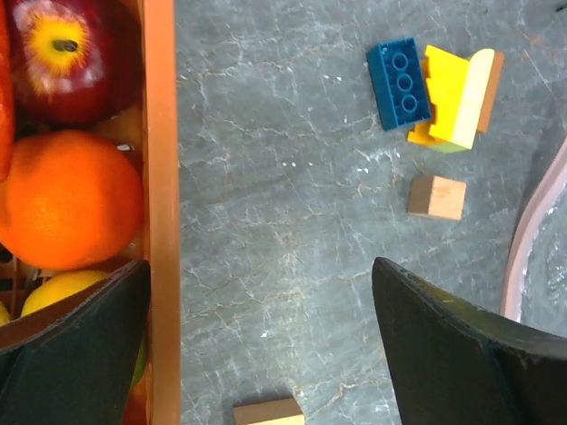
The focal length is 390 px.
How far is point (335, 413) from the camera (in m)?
0.317
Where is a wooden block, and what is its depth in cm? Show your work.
Position in the image: (274, 418)
Edge pixels: (234, 417), (303, 417)
Size in the image = 303 − 234 = 69 px
Real size ≈ 5.0 cm
Distance = focal length × real size / size in the image = 390 × 5.0 / 69 = 28.3 cm
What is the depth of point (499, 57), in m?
0.303
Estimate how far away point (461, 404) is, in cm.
8.0
